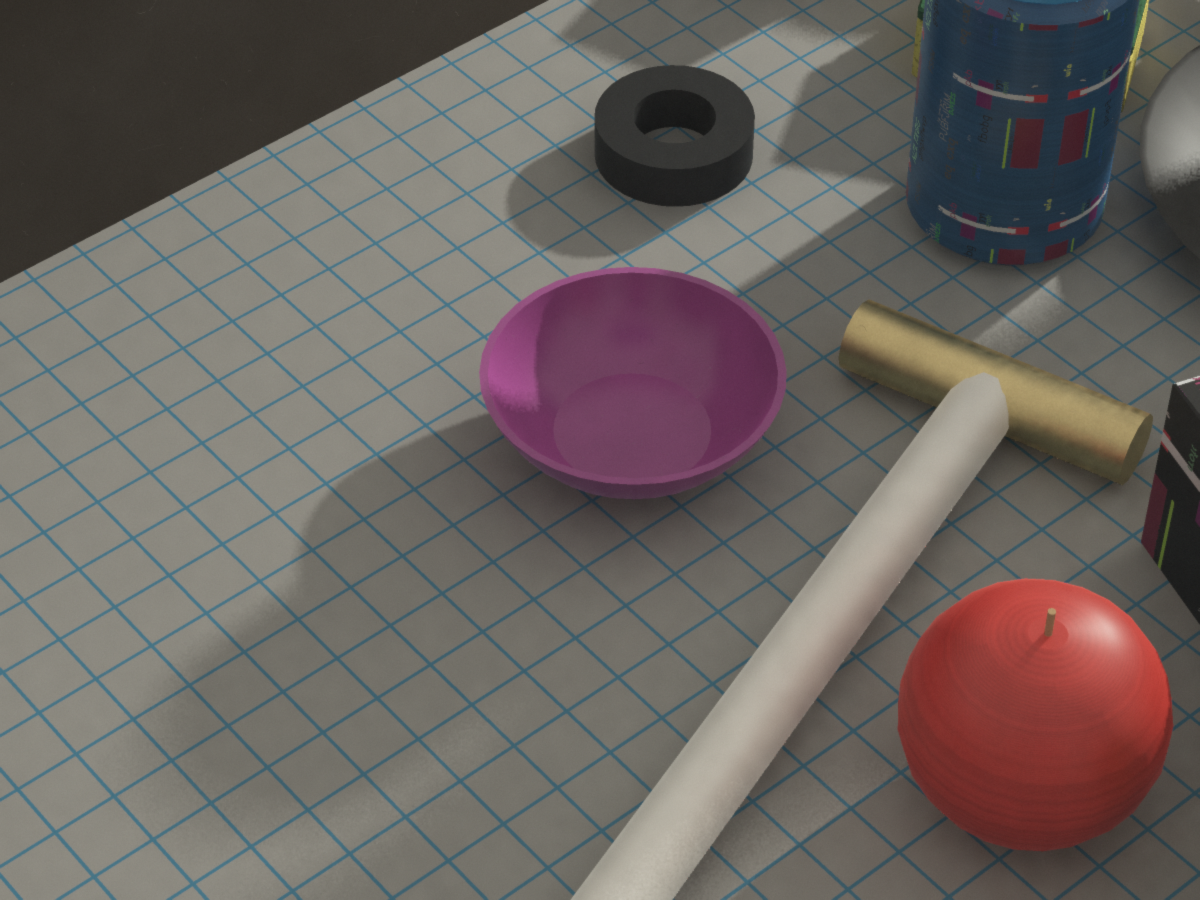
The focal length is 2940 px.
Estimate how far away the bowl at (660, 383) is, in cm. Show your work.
Real size ≈ 10.5 cm
Opposite edges: (480, 383), (785, 383)
Size in the image = 785 − 480 = 305 px
Depth = focal length × real size ÷ size in the image = 2940 × 10.5 ÷ 305 = 101.2 cm
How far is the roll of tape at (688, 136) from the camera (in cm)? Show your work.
Real size ≈ 6.1 cm
Opposite edges: (594, 136), (753, 136)
Size in the image = 753 − 594 = 159 px
Depth = focal length × real size ÷ size in the image = 2940 × 6.1 ÷ 159 = 112.8 cm
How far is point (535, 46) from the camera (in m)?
1.193
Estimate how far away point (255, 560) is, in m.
1.002
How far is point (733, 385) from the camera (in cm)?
104.2
